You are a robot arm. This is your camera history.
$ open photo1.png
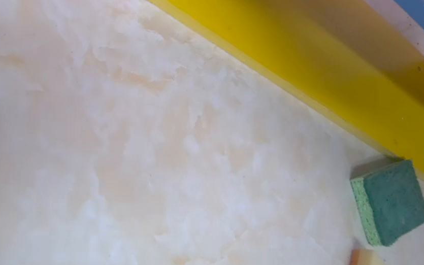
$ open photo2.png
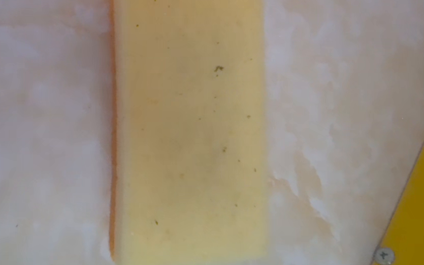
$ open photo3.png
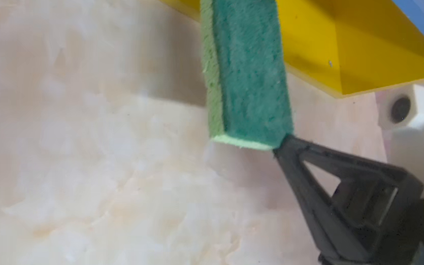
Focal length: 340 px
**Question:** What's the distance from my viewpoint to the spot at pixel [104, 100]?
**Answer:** Roughly 0.239 m.

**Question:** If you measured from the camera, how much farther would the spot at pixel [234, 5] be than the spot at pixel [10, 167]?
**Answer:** Roughly 0.069 m.

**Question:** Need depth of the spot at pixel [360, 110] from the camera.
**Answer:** Roughly 0.608 m.

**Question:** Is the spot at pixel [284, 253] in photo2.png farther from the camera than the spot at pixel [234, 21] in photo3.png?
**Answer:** No.

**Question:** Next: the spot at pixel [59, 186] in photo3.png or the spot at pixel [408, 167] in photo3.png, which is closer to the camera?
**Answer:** The spot at pixel [59, 186] in photo3.png.

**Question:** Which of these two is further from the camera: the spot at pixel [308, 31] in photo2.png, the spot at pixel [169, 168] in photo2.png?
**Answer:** The spot at pixel [308, 31] in photo2.png.

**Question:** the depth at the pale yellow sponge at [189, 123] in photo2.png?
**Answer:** Roughly 0.146 m.

